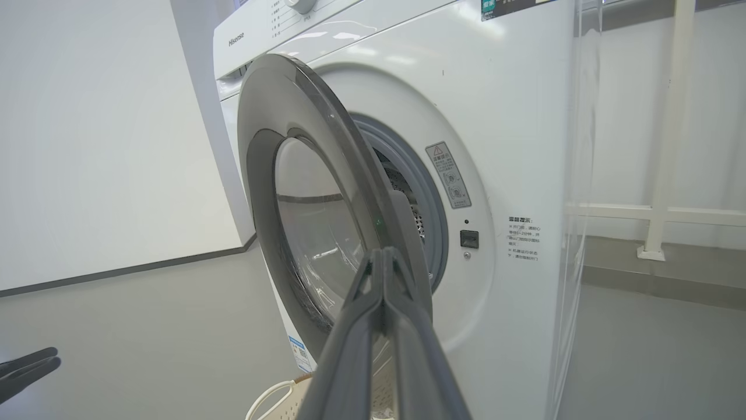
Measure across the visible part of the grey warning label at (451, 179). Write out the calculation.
True size: about 8.0 cm
Edges: (434, 144), (464, 207)
Apparent size = sqrt((464 - 434)^2 + (207 - 144)^2) = 70 px
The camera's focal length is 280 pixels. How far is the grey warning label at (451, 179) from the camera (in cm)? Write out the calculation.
Depth = focal length * true size / apparent size = 280 * 8.0 / 70 = 32.0 cm
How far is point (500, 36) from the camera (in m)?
0.238
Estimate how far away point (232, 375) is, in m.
0.766
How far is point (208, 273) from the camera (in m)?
1.419
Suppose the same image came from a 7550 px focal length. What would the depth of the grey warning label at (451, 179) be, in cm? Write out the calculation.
Depth = focal length * true size / apparent size = 7550 * 8.0 / 70 = 862.9 cm
